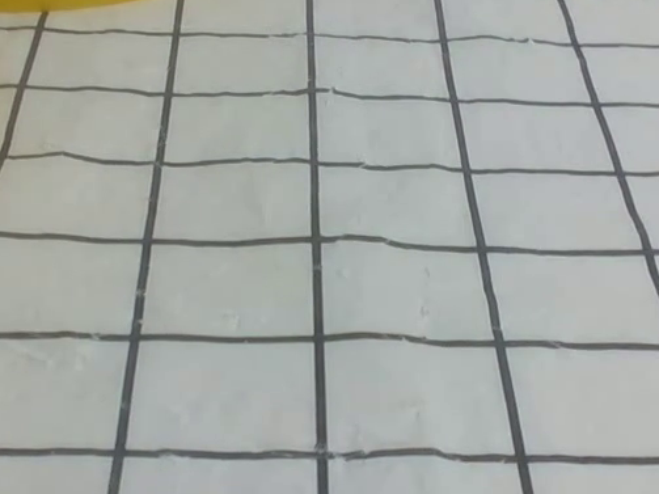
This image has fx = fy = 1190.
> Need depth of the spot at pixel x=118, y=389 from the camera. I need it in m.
Depth: 0.290 m.
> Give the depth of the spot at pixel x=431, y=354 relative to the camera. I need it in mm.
The spot at pixel x=431, y=354 sits about 302 mm away.
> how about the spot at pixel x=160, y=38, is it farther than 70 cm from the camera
no
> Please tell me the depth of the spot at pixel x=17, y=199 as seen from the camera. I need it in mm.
The spot at pixel x=17, y=199 sits about 349 mm away.
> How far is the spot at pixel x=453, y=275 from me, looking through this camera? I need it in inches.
12.9 in.
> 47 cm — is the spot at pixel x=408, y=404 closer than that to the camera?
yes
